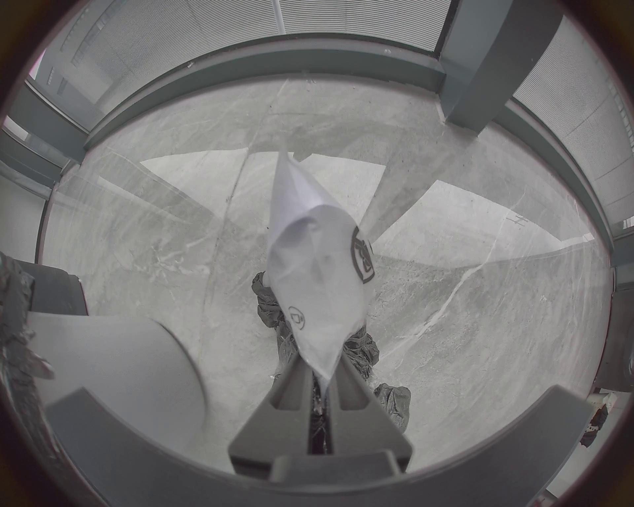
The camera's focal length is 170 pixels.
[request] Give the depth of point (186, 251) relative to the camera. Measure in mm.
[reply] About 367 millimeters.
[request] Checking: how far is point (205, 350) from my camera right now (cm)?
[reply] Around 32.3 centimeters.
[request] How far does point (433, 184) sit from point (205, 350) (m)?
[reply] 0.661 meters or so.
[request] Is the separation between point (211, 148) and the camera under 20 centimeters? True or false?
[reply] False
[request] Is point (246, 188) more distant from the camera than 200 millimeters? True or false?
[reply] True
